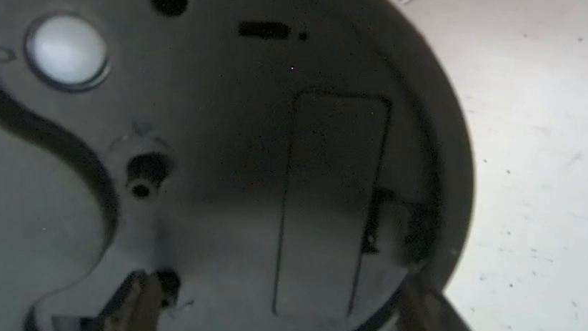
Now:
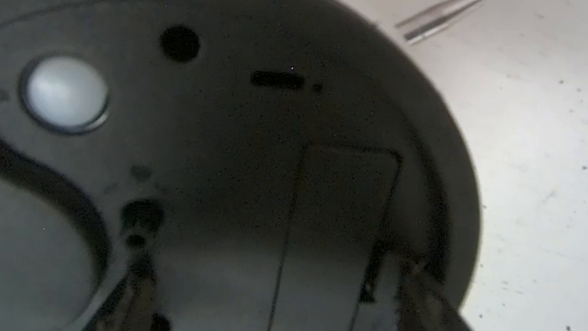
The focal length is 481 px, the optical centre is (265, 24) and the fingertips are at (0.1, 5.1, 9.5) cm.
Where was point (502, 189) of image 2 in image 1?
[525, 153]
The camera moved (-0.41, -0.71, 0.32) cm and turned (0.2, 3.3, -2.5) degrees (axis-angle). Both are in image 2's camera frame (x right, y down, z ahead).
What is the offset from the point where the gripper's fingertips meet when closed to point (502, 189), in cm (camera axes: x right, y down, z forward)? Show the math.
In image 1: (525, 153)
Lens distortion: small, but non-square pixels can throw off triangulation
Depth ~ 15.6 cm
Right of the camera ~ 7.7 cm
Down from the camera ~ 5.0 cm
Offset = (right, down, depth) - fingertips = (7.7, 5.0, 15.6) - (0.1, 5.1, 9.5) = (7.6, -0.1, 6.1) cm
Between the fingers? no
